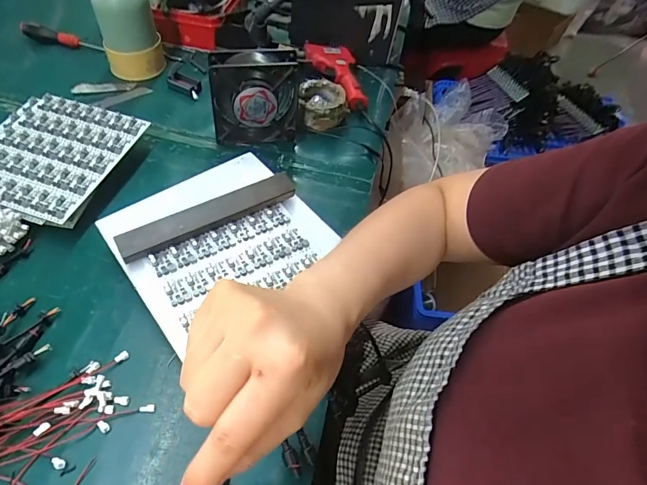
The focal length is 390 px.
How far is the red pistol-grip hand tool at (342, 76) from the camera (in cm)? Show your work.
Opposite edges: (306, 42), (366, 108)
Actual size parallel to the image plane ≈ 15.1 cm
Size in pixels = √((366 − 306)² + (108 − 42)²) = 89 px
Depth = focal length × actual size ÷ size in pixels = 390 × 15.1 ÷ 89 = 66.2 cm
